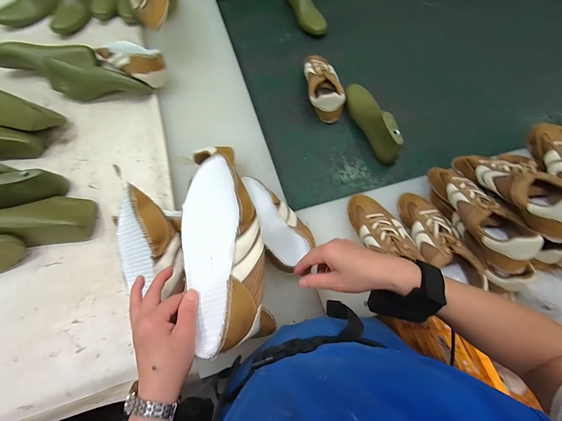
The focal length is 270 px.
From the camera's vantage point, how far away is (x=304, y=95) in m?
0.76

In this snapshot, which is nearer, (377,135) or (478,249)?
(478,249)

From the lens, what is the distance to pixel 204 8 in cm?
84.3

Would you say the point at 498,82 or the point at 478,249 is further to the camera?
the point at 498,82

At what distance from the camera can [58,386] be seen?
0.46 meters

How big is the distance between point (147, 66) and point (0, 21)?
1.854 ft

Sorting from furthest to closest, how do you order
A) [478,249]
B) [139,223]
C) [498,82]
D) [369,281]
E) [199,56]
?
[498,82] → [199,56] → [478,249] → [139,223] → [369,281]

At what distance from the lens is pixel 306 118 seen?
73.4 cm

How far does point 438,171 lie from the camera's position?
56.1cm

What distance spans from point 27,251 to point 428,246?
78.3 cm

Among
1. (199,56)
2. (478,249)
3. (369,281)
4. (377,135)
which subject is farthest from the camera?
(199,56)

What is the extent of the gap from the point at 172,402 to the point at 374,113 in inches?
26.03

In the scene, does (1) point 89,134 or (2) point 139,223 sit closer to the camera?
(2) point 139,223

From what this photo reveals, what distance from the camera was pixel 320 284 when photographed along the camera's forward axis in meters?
0.34

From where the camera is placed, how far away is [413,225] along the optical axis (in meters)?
0.53

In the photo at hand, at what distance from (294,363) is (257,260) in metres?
0.13

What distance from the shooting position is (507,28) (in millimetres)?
848

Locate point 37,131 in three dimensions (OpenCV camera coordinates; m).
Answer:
(-0.563, -0.183, 0.623)

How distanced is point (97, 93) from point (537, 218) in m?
0.98

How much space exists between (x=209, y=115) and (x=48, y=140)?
38.2 centimetres

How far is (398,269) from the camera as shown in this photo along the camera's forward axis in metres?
0.31

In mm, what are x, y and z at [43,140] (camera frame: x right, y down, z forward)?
(-558, -164, 633)

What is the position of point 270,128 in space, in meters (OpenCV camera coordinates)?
(-0.026, -0.214, 0.706)
